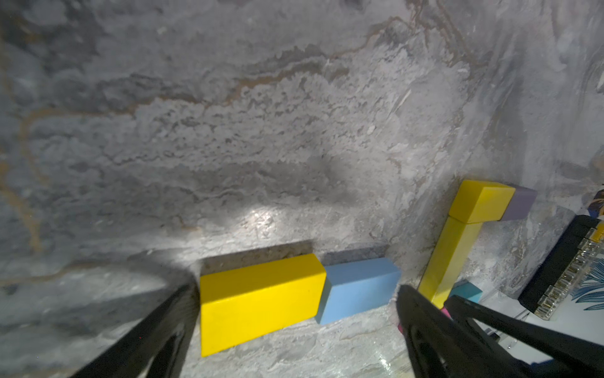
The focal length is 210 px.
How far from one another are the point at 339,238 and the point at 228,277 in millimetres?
66

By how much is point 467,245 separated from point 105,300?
0.790 ft

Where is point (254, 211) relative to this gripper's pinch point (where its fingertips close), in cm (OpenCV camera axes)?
(-2.0, -3.7, 0.2)

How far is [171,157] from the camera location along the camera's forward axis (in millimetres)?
75

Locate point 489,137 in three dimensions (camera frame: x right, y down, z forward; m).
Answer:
(0.149, -0.030, 0.164)

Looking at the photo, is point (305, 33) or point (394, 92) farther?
point (394, 92)

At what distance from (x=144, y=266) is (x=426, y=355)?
11.4 centimetres

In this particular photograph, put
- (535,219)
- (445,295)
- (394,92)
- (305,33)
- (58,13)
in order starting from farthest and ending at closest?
(535,219), (445,295), (394,92), (305,33), (58,13)

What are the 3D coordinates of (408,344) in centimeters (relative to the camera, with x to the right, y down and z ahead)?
(4.7, 6.5, 8.8)

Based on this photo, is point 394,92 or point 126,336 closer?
point 126,336

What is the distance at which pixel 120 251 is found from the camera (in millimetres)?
78

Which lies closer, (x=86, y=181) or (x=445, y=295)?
(x=86, y=181)

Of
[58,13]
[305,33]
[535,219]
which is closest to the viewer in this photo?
[58,13]

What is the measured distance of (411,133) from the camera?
0.124 m

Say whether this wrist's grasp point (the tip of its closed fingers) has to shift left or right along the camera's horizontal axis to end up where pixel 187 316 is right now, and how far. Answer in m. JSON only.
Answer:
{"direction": "left", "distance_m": 0.046}

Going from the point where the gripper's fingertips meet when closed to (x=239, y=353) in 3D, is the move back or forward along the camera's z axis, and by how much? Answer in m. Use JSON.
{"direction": "forward", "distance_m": 0.029}

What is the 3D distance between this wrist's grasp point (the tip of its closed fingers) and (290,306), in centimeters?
1.2

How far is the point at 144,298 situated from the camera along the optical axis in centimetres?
8.8

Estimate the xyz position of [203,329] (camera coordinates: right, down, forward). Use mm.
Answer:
(-39, 58, 87)

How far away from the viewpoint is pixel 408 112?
0.386 feet

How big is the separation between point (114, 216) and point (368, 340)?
0.214 metres

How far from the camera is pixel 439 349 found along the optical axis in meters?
0.070

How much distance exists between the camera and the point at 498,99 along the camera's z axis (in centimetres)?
15.2

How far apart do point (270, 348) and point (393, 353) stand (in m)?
0.170

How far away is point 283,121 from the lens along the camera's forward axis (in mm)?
89

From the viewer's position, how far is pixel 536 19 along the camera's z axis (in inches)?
5.52

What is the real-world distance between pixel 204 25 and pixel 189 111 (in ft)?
0.084
